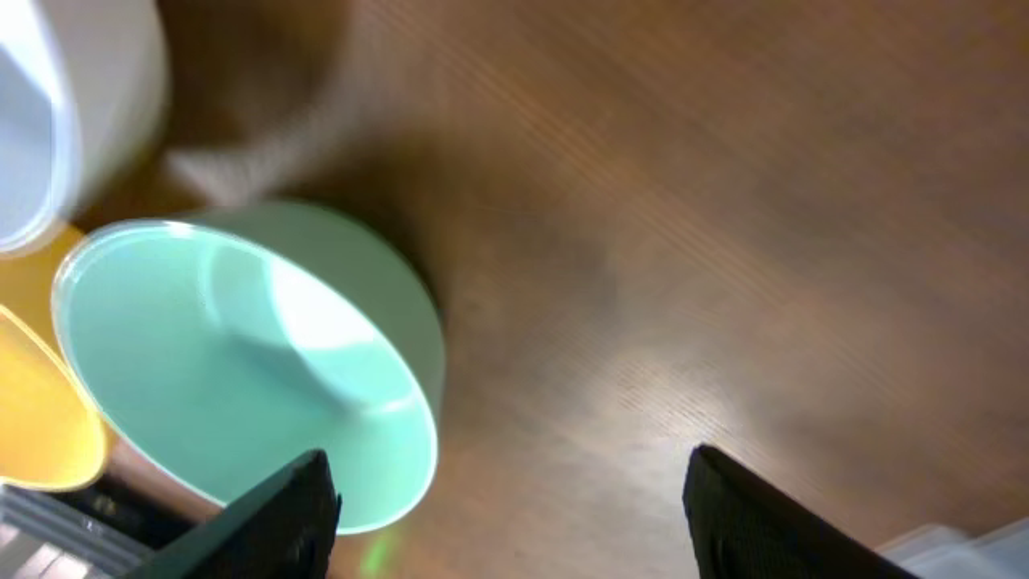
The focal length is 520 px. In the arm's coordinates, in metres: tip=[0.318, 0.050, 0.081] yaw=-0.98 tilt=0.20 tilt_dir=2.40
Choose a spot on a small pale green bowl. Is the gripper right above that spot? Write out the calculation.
Small pale green bowl: at (248, 322)
Spot straight below the gripper: (567, 260)
Error right in the image ≈ -0.127 m
Error up in the image ≈ -0.039 m
Image right, in the arm's axes = (cos(yaw), sin(yaw)) = (cos(-0.98), sin(-0.98)) = (0.557, -0.830)
Image up, in the arm's axes = (-sin(yaw), cos(yaw)) = (0.830, 0.557)
Move = error right * image right + error up * image up = -0.127 * (0.557, -0.830) + (-0.039) * (0.830, 0.557) = (-0.103, 0.084) m
New position = tip + move = (0.318, 0.050) + (-0.103, 0.084) = (0.215, 0.134) m
Distance to move = sqrt((-0.103)^2 + 0.084^2) = 0.133 m
Lined up (within 0.02 m)? 0.133 >= 0.02, so no
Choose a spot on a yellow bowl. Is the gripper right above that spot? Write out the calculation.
Yellow bowl: at (55, 435)
Spot straight below the gripper: (567, 260)
Error right in the image ≈ -0.224 m
Error up in the image ≈ -0.098 m
Image right, in the arm's axes = (cos(yaw), sin(yaw)) = (cos(-0.98), sin(-0.98)) = (0.557, -0.830)
Image up, in the arm's axes = (-sin(yaw), cos(yaw)) = (0.830, 0.557)
Move = error right * image right + error up * image up = -0.224 * (0.557, -0.830) + (-0.098) * (0.830, 0.557) = (-0.206, 0.131) m
New position = tip + move = (0.318, 0.050) + (-0.206, 0.131) = (0.112, 0.181) m
Distance to move = sqrt((-0.206)^2 + 0.131^2) = 0.244 m
Lined up (within 0.02 m)? 0.244 >= 0.02, so no
